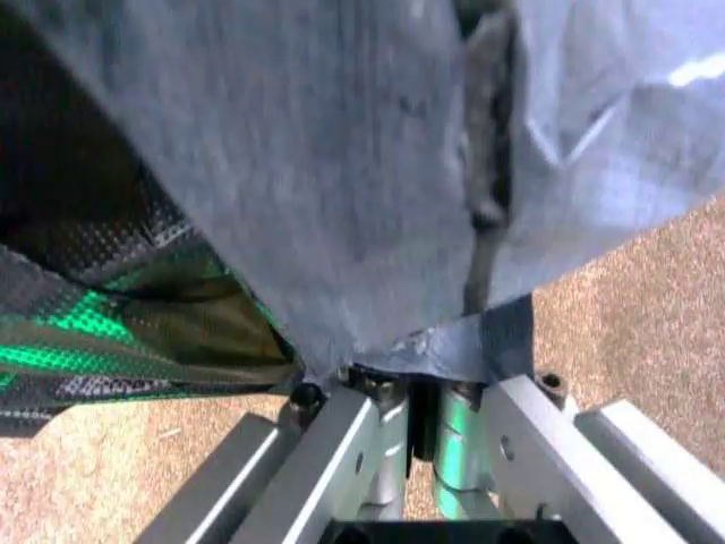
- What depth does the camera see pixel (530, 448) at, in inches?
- 2.7 inches
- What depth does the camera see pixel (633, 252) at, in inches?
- 13.7 inches
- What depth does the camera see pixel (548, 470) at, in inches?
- 2.6 inches
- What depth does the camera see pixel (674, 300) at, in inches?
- 13.3 inches
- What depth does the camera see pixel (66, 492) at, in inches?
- 11.4 inches
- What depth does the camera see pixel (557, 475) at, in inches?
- 2.5 inches
